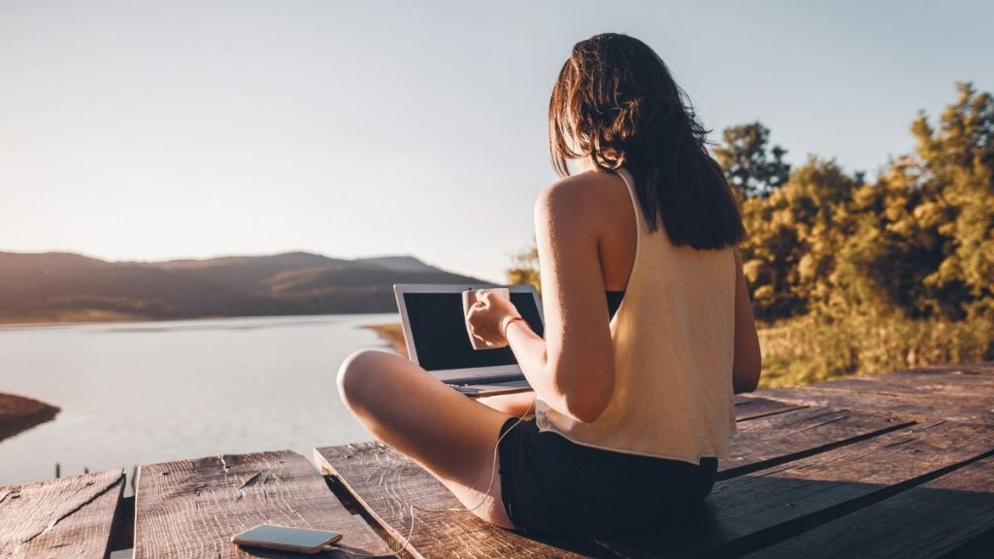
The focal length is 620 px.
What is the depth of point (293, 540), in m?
1.229
